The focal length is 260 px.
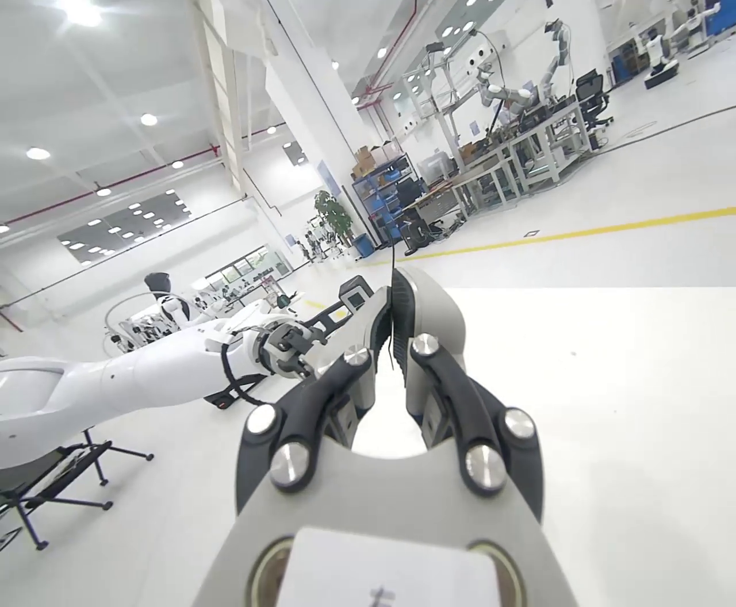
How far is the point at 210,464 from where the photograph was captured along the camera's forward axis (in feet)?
6.343

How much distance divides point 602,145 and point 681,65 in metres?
2.497

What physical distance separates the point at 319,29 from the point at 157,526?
679.7 cm

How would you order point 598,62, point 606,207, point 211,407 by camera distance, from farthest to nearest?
1. point 598,62
2. point 211,407
3. point 606,207

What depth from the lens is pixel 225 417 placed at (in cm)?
250.9

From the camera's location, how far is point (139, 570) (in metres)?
1.385

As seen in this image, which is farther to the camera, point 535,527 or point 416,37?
point 416,37

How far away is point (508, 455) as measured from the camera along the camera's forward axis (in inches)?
2.53

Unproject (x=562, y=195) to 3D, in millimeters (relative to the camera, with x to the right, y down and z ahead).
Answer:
(2020, -1036, 3002)

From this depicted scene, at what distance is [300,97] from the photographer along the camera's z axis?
4401mm

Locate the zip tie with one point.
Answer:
[393, 253]

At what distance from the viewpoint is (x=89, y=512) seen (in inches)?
88.38

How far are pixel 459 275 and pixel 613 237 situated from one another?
1226mm

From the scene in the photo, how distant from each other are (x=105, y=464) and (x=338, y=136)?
5654mm

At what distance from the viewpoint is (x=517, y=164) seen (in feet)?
11.857

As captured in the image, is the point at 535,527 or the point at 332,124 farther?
the point at 332,124

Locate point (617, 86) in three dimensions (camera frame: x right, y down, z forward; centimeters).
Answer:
(417.9, -363.2, 470.9)

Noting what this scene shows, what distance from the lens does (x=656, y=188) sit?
2.086 metres
